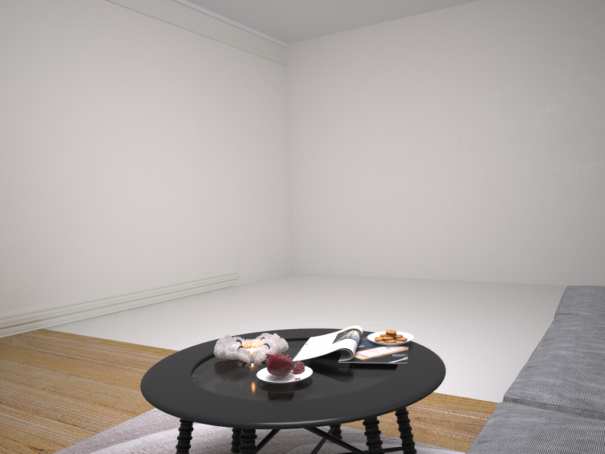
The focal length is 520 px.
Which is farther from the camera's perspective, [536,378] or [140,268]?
[140,268]

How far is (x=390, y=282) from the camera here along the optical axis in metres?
6.24

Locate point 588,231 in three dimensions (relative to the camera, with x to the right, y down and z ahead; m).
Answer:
(2.78, 0.04, 5.50)

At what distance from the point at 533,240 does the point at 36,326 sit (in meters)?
4.95

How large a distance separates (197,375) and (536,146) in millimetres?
5106

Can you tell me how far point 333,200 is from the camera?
708 cm

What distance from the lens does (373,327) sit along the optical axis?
4.02m

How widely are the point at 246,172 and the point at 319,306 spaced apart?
7.81 feet

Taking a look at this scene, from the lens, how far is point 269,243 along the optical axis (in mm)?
6986

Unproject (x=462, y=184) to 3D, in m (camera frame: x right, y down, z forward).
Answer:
(1.64, -0.50, 6.16)

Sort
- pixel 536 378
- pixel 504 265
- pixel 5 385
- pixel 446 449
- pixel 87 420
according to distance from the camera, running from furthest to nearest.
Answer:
pixel 504 265 → pixel 5 385 → pixel 87 420 → pixel 446 449 → pixel 536 378

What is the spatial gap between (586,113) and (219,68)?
161 inches

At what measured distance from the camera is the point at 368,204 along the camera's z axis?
681cm

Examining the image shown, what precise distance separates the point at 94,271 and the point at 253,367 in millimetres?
3595

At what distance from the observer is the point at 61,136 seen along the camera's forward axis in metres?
4.48

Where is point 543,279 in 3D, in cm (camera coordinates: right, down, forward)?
(242, 58, 576)

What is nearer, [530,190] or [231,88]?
[530,190]

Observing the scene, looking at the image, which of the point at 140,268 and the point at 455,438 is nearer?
the point at 455,438

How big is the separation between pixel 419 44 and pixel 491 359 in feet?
14.4

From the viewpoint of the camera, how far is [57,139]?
4.45 metres

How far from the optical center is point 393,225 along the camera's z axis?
262 inches

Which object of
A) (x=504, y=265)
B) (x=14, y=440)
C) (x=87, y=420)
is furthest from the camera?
(x=504, y=265)

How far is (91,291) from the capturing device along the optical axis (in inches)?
186
